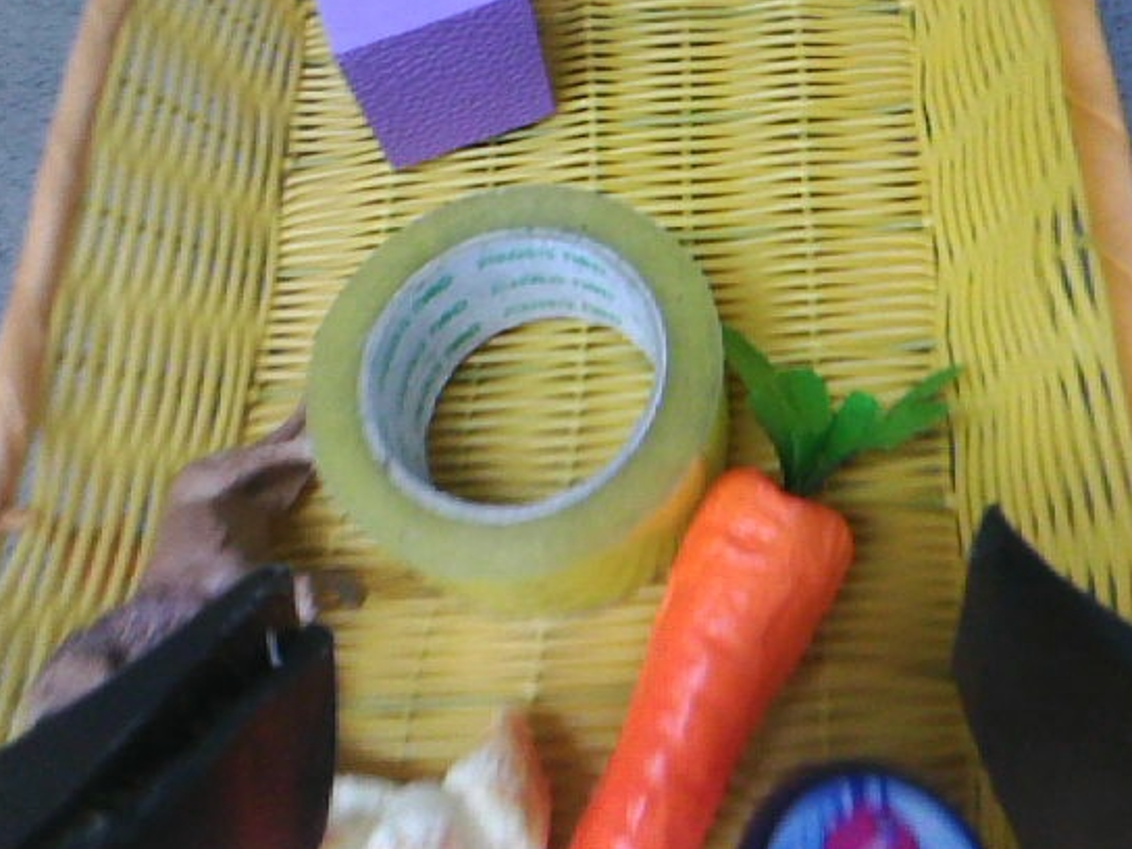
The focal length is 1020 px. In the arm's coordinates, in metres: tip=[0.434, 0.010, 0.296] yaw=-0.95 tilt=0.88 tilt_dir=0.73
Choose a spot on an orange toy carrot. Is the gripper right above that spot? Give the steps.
Orange toy carrot: at (716, 650)
Where the gripper would land: (723, 787)
Gap right in the picture ≈ 0.000 m
Gap up in the picture ≈ 0.028 m
Picture right, in the arm's axes = (cos(yaw), sin(yaw)) = (cos(-0.95), sin(-0.95)) = (0.582, -0.813)
Picture up, in the arm's axes = (-sin(yaw), cos(yaw)) = (0.813, 0.582)
Move = gap right × picture right + gap up × picture up = 0.000 × (0.582, -0.813) + 0.028 × (0.813, 0.582) = (0.023, 0.016) m
Target = tip + move = (0.434, 0.010) + (0.023, 0.016) = (0.457, 0.026) m
Length of the move = √(0.023² + 0.016²) = 0.028 m
Lined up (within 0.02 m)? 0.028 ≥ 0.02, so no
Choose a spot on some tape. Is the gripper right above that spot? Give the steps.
Tape: at (515, 388)
Where the gripper would land: (723, 787)
Gap right in the picture ≈ -0.060 m
Gap up in the picture ≈ 0.120 m
Picture right, in the arm's axes = (cos(yaw), sin(yaw)) = (cos(-0.95), sin(-0.95)) = (0.582, -0.813)
Picture up, in the arm's axes = (-sin(yaw), cos(yaw)) = (0.813, 0.582)
Move = gap right × picture right + gap up × picture up = -0.060 × (0.582, -0.813) + 0.120 × (0.813, 0.582) = (0.063, 0.119) m
Target = tip + move = (0.434, 0.010) + (0.063, 0.119) = (0.497, 0.129) m
Length of the move = √(0.063² + 0.119²) = 0.135 m
Lined up (within 0.02 m)? 0.135 ≥ 0.02, so no
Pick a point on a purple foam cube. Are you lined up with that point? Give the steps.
Purple foam cube: at (425, 19)
Where the gripper would land: (723, 787)
Gap right in the picture ≈ -0.071 m
Gap up in the picture ≈ 0.203 m
Picture right, in the arm's axes = (cos(yaw), sin(yaw)) = (cos(-0.95), sin(-0.95)) = (0.582, -0.813)
Picture up, in the arm's axes = (-sin(yaw), cos(yaw)) = (0.813, 0.582)
Move = gap right × picture right + gap up × picture up = -0.071 × (0.582, -0.813) + 0.203 × (0.813, 0.582) = (0.124, 0.176) m
Target = tip + move = (0.434, 0.010) + (0.124, 0.176) = (0.558, 0.186) m
Length of the move = √(0.124² + 0.176²) = 0.215 m
Lined up (within 0.02 m)? 0.215 ≥ 0.02, so no
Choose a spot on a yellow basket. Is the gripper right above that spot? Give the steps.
Yellow basket: at (1008, 232)
Where the gripper would land: (723, 787)
Gap right in the picture ≈ 0.086 m
Gap up in the picture ≈ 0.136 m
Picture right, in the arm's axes = (cos(yaw), sin(yaw)) = (cos(-0.95), sin(-0.95)) = (0.582, -0.813)
Picture up, in the arm's axes = (-sin(yaw), cos(yaw)) = (0.813, 0.582)
Move = gap right × picture right + gap up × picture up = 0.086 × (0.582, -0.813) + 0.136 × (0.813, 0.582) = (0.161, 0.009) m
Target = tip + move = (0.434, 0.010) + (0.161, 0.009) = (0.595, 0.019) m
Length of the move = √(0.161² + 0.009²) = 0.161 m
Lined up (within 0.02 m)? 0.161 ≥ 0.02, so no
